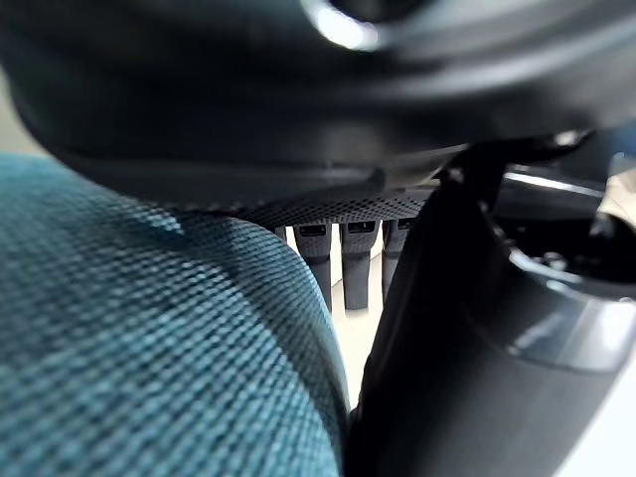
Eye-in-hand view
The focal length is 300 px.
<question>Could you estimate how far point [280, 333] is from the camera?</question>
<answer>Approx. 2.9in</answer>
<question>So is point [184, 311] further from the camera than 2in, would you say? Yes or no?</question>
<answer>Yes</answer>
<question>From the camera, how far is point [239, 340]?</question>
<answer>Approx. 2.6in</answer>
<question>Calculate the distance from point [428, 437] to point [280, 333].</question>
<answer>Approx. 1.6in</answer>
<question>Depth to point [428, 437], please.</question>
<answer>Approx. 2.5in</answer>
